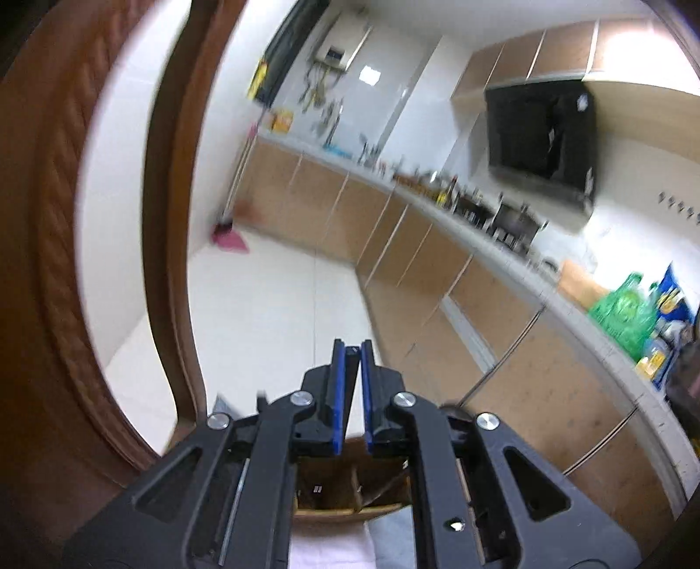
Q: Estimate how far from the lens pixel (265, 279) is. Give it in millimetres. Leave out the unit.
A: 1557
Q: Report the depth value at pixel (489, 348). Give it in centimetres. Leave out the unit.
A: 73.0
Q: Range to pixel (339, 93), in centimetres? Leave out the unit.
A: 200.0
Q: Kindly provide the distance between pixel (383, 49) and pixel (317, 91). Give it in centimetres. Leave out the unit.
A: 75.0
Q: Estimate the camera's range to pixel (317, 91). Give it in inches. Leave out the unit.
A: 77.9
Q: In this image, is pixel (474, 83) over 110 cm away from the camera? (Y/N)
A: Y.
